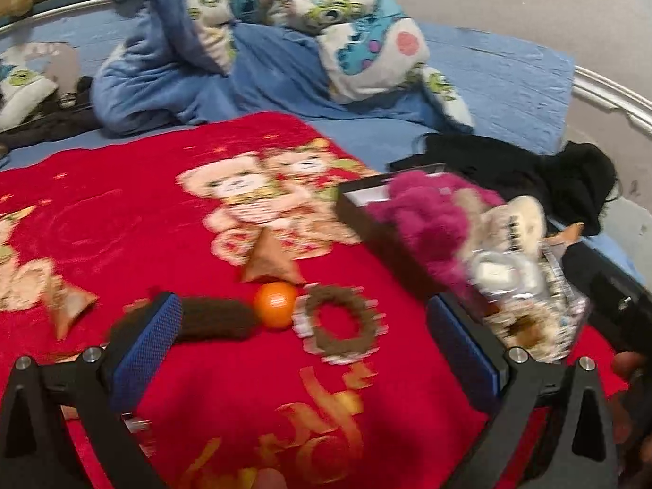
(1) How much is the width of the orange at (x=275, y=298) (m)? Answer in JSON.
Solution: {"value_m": 0.031}
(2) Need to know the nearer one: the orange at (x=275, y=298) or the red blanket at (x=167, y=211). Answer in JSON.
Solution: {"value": "orange"}
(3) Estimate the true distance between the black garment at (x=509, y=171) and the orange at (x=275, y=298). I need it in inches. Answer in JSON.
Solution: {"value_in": 16.0}
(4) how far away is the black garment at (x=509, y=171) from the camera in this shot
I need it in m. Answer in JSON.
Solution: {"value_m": 0.374}
